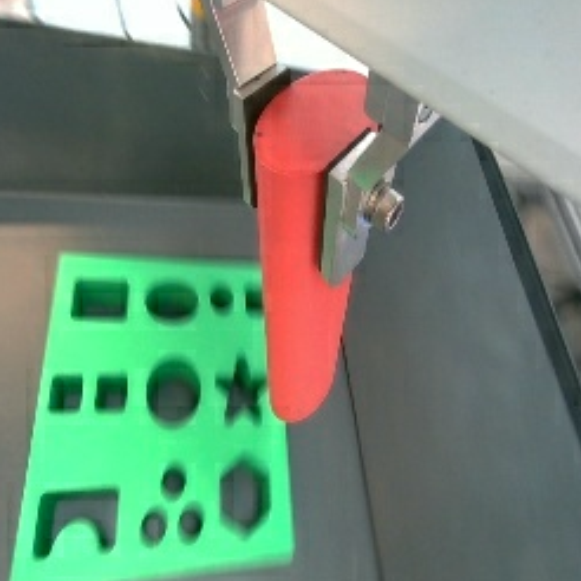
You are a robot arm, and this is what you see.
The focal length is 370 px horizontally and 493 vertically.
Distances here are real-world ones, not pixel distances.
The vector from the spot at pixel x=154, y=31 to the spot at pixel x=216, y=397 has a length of 33.5 centimetres.
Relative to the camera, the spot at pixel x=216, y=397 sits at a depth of 36.7 centimetres.
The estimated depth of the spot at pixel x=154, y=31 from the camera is 43.9 centimetres.
